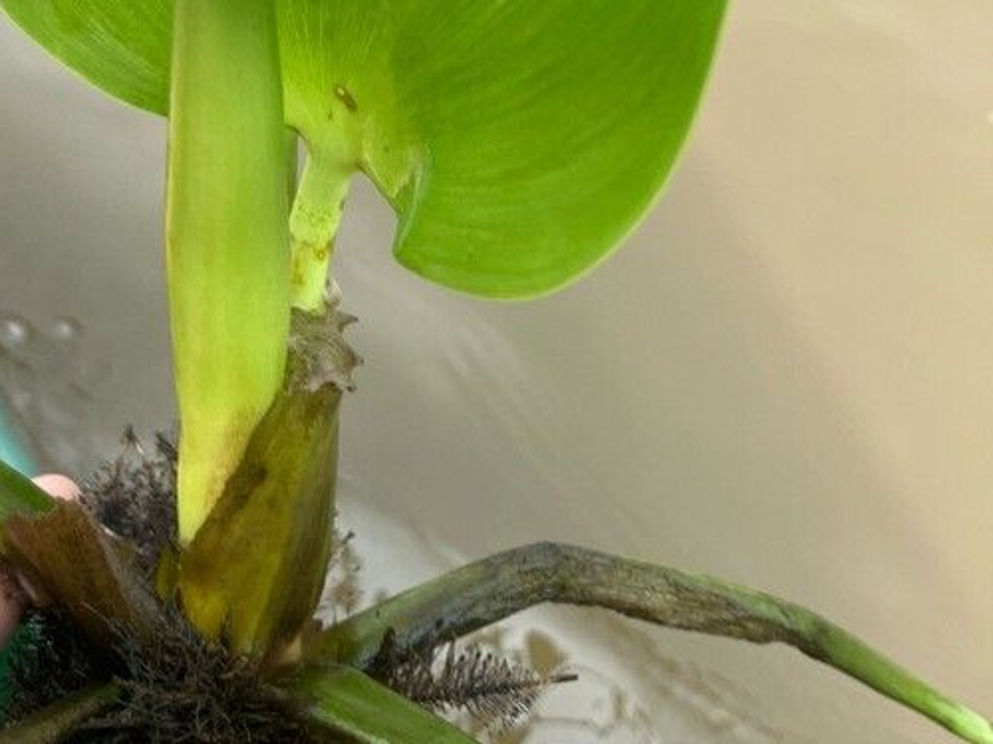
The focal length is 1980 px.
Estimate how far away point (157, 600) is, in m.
0.444
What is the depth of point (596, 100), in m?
0.393
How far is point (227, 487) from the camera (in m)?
0.425
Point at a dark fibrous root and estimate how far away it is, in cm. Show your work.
Position in the image: (209, 699)
Edge pixels: (10, 687), (519, 719)
Span in the image = √((519 − 10)² + (719 − 687)²) = 510 px
Real span ≈ 11.3 cm
Depth = focal length × real span / span in the image = 1980 × 11.3 / 510 = 43.9 cm
